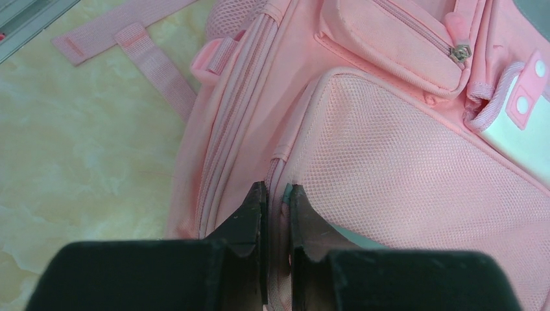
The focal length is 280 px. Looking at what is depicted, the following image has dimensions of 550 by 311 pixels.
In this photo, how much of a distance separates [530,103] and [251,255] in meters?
0.240

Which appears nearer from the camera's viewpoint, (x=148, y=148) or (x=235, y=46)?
(x=235, y=46)

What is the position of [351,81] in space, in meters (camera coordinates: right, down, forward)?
(0.040, -0.041, 0.156)

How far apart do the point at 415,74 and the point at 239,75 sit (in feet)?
0.359

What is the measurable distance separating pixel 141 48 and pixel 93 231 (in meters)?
0.160

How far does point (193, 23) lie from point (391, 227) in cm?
24.6

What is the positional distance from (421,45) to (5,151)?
303mm

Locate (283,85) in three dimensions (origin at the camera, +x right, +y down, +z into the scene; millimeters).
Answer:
(2, -40, 159)

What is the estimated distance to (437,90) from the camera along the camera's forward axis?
0.583ft

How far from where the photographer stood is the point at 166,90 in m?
0.250

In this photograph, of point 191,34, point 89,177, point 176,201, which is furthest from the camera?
point 191,34

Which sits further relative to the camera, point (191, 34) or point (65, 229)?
point (191, 34)

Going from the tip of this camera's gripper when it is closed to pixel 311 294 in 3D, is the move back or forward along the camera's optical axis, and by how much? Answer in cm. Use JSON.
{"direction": "back", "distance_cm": 9.2}

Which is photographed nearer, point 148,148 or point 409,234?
point 409,234

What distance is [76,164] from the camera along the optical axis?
0.220 metres

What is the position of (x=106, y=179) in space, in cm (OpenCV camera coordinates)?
(-14.2, 1.9, 22.7)

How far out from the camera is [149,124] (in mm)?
243

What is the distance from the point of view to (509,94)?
0.636 feet

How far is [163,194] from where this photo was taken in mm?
240

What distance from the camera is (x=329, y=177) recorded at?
14.7cm

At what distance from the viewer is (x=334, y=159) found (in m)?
0.149

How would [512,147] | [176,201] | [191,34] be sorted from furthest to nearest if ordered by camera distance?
[191,34], [512,147], [176,201]

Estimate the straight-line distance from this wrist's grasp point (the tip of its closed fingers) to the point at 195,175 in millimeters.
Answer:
47

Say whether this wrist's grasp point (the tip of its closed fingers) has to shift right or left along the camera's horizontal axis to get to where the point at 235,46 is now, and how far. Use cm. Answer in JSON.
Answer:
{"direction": "left", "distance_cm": 2.7}

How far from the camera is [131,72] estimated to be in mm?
241

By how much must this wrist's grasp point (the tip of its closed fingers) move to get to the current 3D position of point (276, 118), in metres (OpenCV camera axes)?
(-0.002, -0.039, 0.005)
